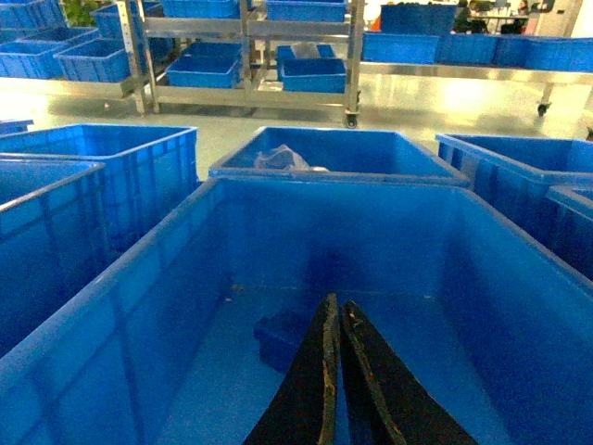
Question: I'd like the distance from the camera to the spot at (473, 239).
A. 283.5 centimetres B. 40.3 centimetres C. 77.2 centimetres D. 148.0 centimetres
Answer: B

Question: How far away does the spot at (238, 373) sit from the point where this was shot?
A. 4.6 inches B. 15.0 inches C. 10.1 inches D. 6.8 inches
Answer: B

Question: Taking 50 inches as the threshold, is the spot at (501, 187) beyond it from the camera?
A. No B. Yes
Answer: A

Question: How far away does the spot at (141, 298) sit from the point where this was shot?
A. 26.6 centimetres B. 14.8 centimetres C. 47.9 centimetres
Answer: A

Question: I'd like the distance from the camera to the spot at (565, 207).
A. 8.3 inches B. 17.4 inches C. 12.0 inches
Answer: B

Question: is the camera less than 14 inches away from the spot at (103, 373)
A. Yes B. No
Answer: A

